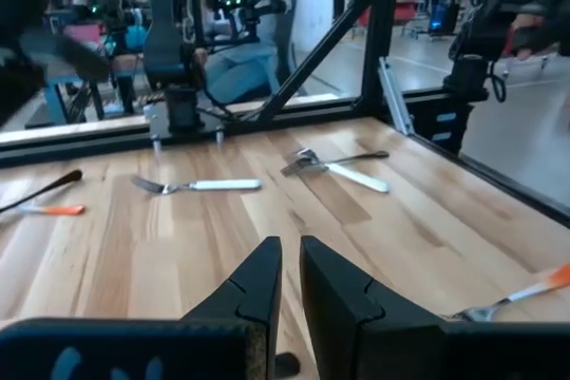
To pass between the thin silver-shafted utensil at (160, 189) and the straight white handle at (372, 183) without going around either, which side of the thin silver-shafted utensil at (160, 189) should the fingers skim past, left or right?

right

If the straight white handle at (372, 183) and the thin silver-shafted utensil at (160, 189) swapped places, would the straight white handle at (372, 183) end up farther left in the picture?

yes

